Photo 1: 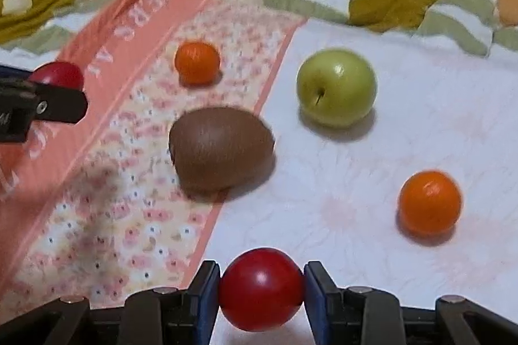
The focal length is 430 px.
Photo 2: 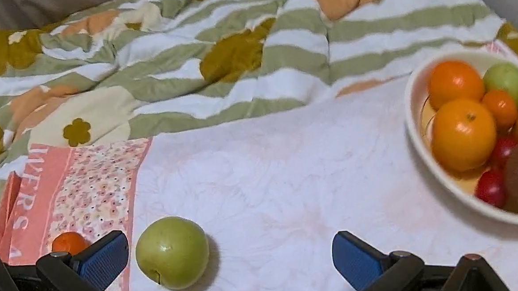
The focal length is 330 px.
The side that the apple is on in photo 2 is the left.
